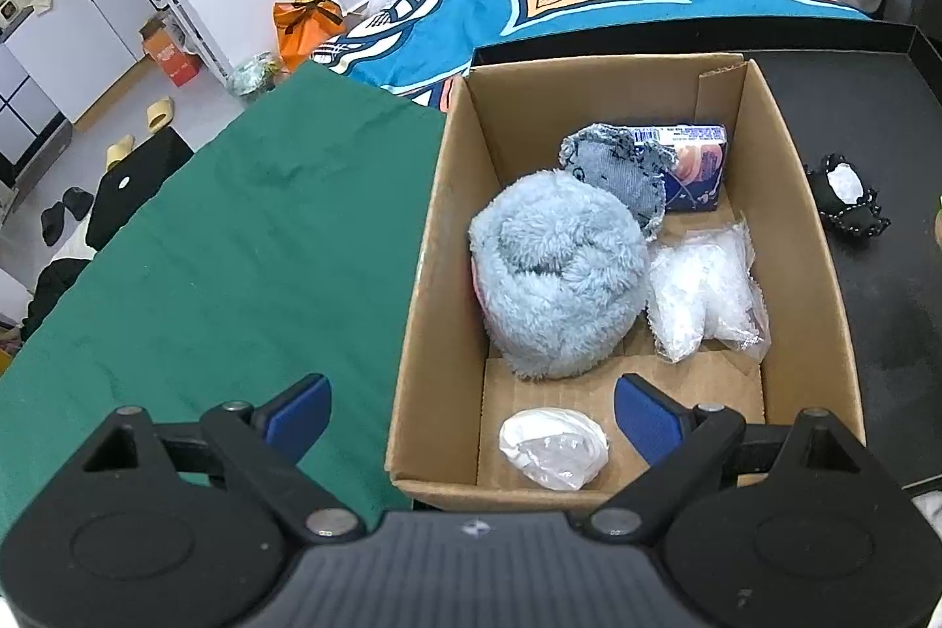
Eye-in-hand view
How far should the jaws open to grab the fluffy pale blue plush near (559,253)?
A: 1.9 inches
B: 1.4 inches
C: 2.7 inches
C

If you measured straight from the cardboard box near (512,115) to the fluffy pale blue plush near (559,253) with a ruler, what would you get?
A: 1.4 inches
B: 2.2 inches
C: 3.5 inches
C

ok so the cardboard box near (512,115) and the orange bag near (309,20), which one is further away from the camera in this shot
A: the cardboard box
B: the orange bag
B

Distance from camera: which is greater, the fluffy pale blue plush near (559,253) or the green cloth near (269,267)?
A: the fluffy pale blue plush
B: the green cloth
B

